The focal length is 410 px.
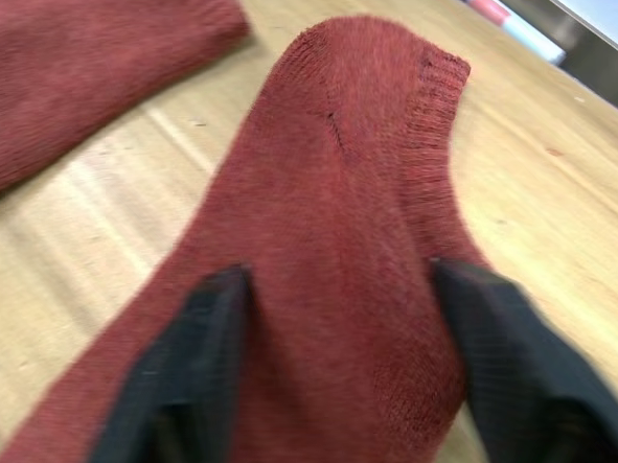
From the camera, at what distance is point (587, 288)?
0.13 m

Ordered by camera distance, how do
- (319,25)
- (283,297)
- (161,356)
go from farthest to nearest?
1. (319,25)
2. (283,297)
3. (161,356)

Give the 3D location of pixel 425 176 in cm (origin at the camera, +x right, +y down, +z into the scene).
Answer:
(3.3, -1.6, 11.5)

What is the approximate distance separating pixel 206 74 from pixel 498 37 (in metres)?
0.13

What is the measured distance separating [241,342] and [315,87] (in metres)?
0.08

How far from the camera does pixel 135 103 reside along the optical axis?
0.14 meters

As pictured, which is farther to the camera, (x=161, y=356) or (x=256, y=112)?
(x=256, y=112)

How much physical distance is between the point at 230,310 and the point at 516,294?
0.05 m

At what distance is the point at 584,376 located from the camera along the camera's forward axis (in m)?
0.06

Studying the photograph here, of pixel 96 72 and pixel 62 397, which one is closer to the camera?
pixel 62 397

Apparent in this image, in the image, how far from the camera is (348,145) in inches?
4.50

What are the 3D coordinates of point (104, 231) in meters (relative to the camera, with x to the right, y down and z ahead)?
(-0.059, 0.000, 0.116)

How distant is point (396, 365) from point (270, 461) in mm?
34

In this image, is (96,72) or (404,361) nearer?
(404,361)

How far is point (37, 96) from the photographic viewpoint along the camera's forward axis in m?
0.12

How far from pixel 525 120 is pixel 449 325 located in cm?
11.4

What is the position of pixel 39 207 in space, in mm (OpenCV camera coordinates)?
(-79, -7, 117)

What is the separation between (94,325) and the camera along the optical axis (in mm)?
105

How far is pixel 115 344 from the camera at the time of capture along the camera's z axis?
0.09 metres

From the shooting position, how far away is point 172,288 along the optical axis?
10.1 cm

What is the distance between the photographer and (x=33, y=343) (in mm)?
101

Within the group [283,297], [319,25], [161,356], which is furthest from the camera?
[319,25]

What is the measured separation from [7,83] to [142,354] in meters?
0.11
